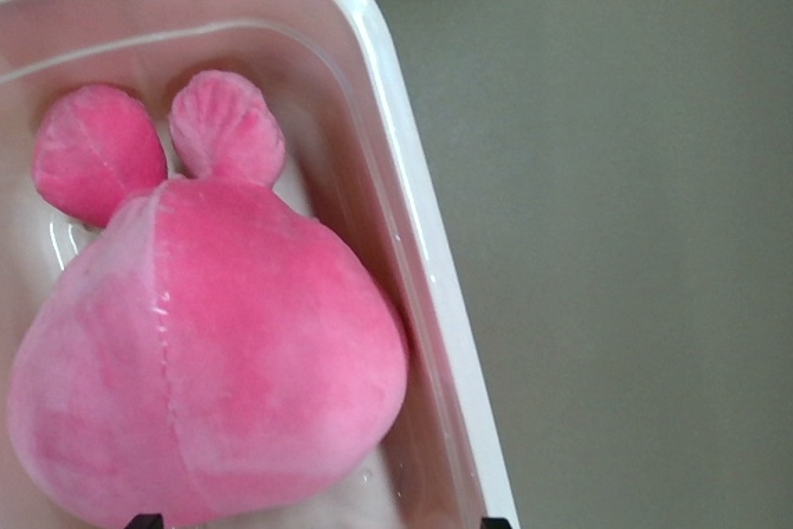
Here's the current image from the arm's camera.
Which side of centre would the toy appear on in a copy of this photo wrongly mirrored left-to-right once, right or left?
A: left B: right
B

Where would the toy land, bottom or top, once the image is given a quarter-turn clockwise?
A: bottom B: top
B

